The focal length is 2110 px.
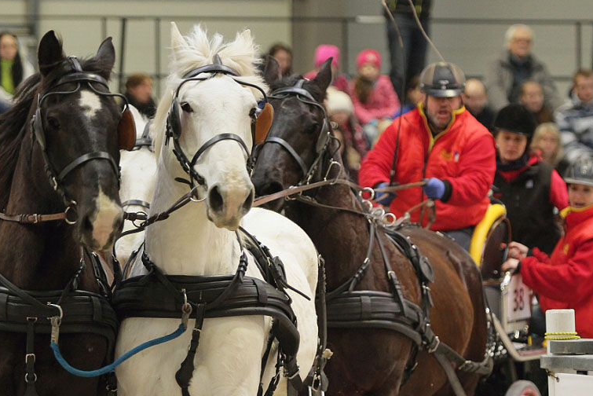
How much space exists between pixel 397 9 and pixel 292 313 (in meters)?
11.6

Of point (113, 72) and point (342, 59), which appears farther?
point (342, 59)

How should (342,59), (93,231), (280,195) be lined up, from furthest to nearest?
(342,59), (280,195), (93,231)

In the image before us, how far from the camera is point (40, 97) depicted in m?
7.34

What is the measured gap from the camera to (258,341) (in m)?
7.54

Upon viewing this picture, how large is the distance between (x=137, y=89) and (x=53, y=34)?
9.70m

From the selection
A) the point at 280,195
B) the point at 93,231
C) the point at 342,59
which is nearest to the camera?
the point at 93,231

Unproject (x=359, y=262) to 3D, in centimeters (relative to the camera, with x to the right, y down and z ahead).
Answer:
(30, 31, 1023)

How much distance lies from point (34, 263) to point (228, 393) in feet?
2.73

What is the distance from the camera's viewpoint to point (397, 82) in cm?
2016

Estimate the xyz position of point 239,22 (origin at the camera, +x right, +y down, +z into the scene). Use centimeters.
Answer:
(-67, -205, 2471)

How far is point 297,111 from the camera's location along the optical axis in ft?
32.3

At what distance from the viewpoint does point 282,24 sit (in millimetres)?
25584

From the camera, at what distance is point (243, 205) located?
6.81m

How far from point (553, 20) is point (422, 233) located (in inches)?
501

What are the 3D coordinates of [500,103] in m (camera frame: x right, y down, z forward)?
(1.99, -0.92, 20.65)

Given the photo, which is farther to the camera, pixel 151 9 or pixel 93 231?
pixel 151 9

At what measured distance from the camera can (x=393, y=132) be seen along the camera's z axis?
1313 cm

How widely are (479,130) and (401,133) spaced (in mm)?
538

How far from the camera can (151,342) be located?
7307mm

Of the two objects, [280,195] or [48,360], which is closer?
[48,360]

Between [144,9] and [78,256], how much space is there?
18.1 m

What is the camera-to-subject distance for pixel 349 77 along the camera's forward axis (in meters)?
22.4
